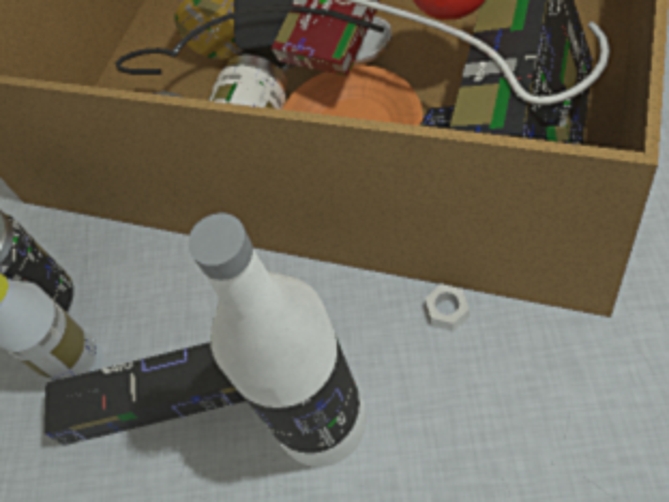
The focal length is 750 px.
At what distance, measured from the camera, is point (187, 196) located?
67.1 cm

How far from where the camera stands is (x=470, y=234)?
58.8 cm

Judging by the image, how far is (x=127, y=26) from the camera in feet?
2.99

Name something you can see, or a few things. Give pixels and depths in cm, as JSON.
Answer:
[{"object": "box", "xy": [136, 395], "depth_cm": 63.4}, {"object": "nut", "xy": [451, 318], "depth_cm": 64.7}, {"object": "bottle", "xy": [31, 327], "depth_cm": 58.8}]

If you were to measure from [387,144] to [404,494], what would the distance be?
27.2 centimetres

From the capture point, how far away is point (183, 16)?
77.9cm

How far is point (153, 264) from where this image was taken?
2.426 ft

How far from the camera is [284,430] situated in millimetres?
540

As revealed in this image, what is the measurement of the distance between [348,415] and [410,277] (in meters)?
0.16

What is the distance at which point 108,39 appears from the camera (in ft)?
2.88

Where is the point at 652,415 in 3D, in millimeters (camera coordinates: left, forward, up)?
(-238, 605, -120)

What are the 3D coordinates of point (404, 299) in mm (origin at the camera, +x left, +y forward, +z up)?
(-61, 680, -41)

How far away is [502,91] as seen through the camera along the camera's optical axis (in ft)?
1.89

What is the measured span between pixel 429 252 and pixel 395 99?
0.689 feet
